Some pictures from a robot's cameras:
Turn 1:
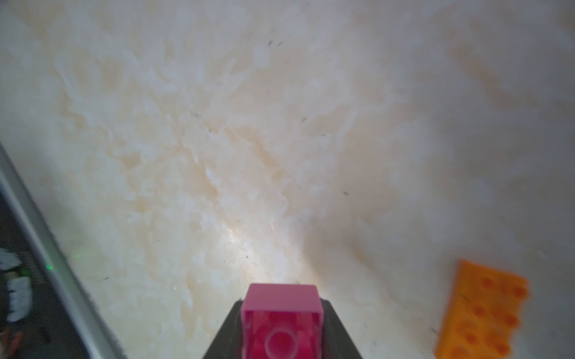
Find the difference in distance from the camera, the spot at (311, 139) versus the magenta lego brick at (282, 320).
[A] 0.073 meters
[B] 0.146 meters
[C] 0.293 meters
A
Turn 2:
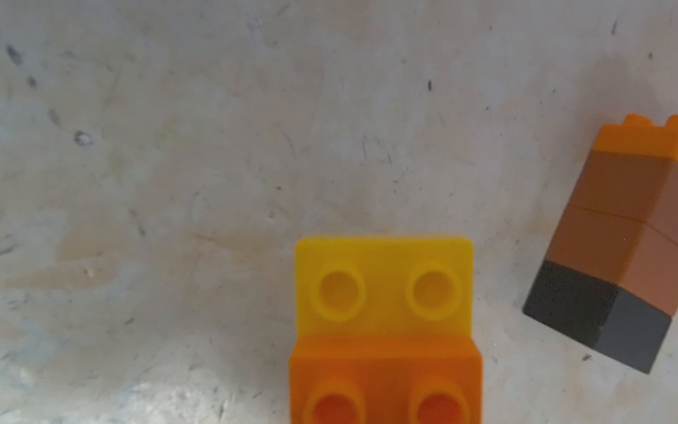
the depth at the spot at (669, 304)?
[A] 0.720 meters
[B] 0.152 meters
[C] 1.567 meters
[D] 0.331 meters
B
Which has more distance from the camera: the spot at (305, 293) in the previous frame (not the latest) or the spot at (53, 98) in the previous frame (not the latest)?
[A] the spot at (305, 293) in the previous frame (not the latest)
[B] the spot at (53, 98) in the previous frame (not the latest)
B
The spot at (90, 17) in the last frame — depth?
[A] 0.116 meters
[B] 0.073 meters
A
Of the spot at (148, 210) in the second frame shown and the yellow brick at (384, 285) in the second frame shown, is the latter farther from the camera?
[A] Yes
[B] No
B
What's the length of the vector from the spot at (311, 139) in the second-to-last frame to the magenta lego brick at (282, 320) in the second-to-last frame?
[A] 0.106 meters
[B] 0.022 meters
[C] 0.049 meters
A
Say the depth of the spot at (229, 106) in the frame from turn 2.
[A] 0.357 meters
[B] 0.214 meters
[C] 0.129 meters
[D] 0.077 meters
C
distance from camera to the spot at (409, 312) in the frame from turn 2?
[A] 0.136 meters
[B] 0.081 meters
B
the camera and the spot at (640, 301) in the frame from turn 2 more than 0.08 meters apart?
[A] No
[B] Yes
B
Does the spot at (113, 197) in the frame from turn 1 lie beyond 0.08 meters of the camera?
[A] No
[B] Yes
B
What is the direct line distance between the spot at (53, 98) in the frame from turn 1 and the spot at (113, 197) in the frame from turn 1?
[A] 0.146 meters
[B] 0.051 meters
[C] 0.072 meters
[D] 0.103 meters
D
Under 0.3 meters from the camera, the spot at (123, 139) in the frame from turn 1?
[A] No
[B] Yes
B
